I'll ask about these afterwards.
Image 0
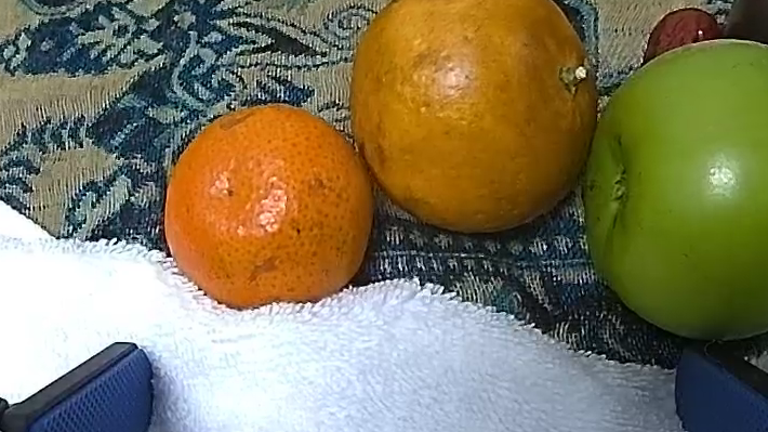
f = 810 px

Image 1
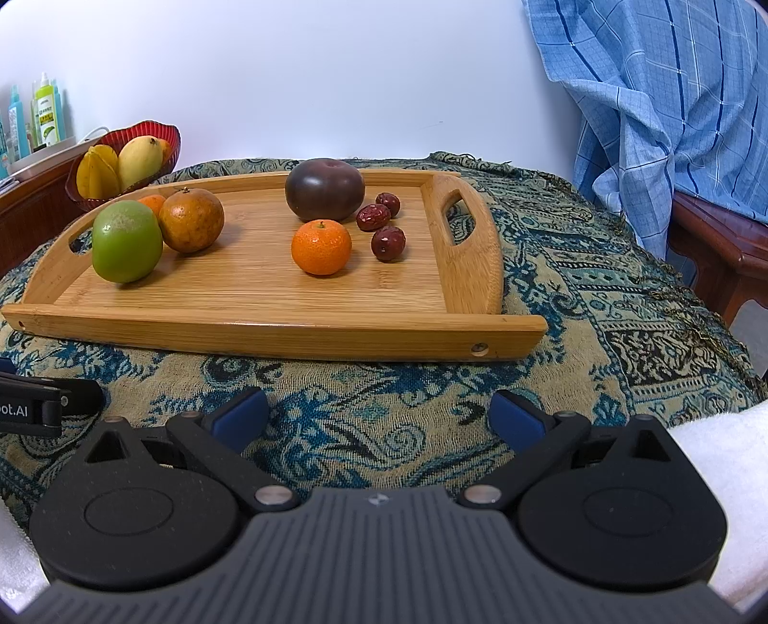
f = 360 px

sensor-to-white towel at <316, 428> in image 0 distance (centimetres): 13.6
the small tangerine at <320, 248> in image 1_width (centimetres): 3.7
